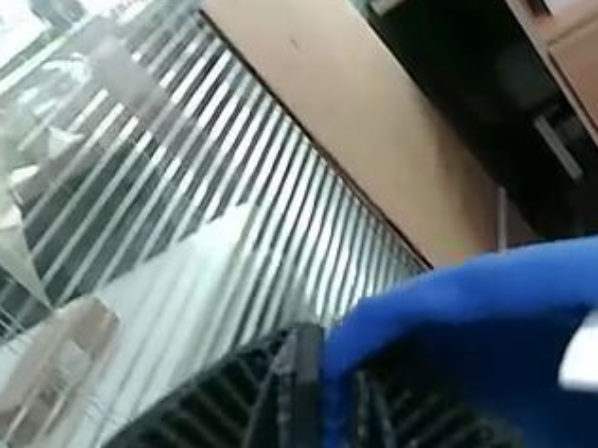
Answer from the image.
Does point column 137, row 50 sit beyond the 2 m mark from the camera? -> no
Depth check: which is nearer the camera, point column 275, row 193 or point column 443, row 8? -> point column 275, row 193
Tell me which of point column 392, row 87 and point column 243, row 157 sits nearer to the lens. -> point column 243, row 157
